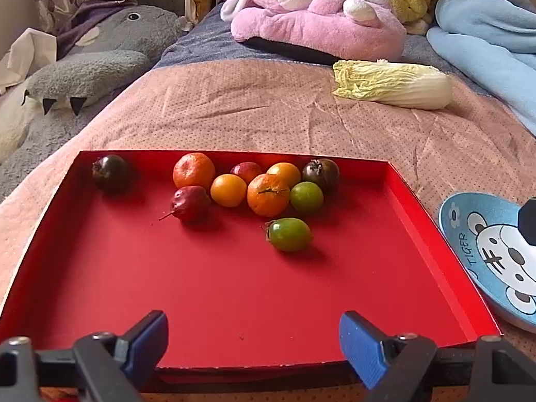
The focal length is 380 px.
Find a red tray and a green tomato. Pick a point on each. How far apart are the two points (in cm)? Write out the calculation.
Red tray: at (252, 308), depth: about 27.3 cm
Green tomato: at (289, 234), depth: about 31.0 cm
Difference across the image: about 6.1 cm
Depth difference = 31.0 - 27.3 = 3.7 cm
Total distance = sqrt(difference across the image^2 + depth difference^2) = sqrt(6.1^2 + 3.7^2) = 7.1 cm
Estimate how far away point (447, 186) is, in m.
0.431
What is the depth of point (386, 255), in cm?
33.0
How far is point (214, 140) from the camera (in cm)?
45.6
